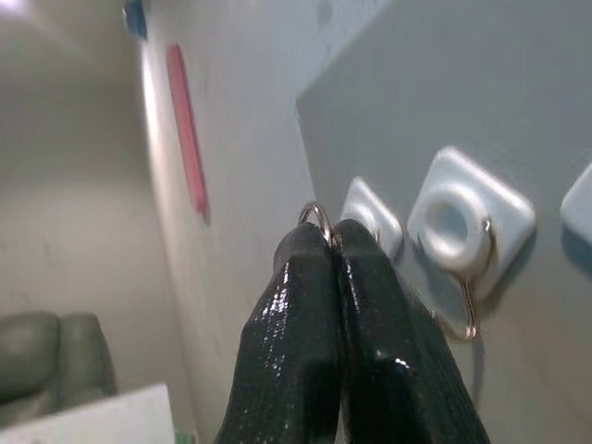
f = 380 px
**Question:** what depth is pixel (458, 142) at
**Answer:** 128 mm

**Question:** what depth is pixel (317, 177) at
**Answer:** 229 mm

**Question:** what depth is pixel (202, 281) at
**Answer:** 803 mm

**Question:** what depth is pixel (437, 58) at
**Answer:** 131 mm

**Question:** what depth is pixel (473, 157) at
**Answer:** 123 mm

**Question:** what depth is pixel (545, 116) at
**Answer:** 101 mm

